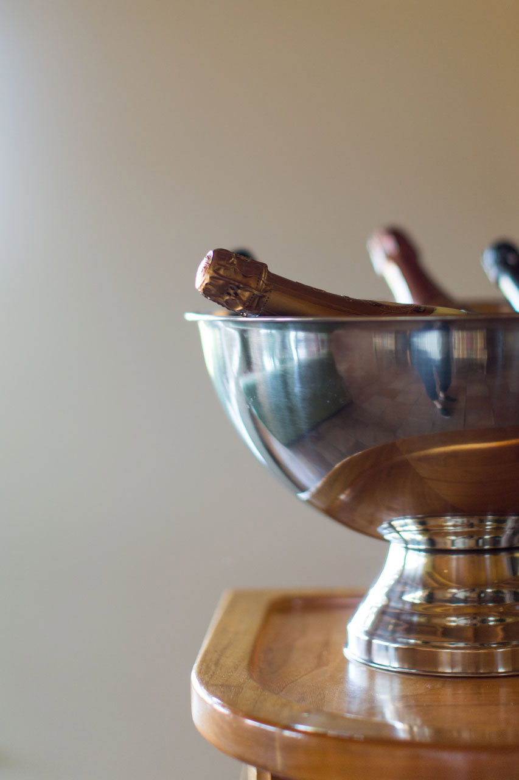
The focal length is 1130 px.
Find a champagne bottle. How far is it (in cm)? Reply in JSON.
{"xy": [285, 293], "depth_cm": 69.1}
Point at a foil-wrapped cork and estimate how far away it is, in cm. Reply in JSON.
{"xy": [233, 281], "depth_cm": 67.4}
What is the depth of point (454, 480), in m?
0.68
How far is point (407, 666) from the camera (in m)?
0.73
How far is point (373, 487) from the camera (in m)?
0.70
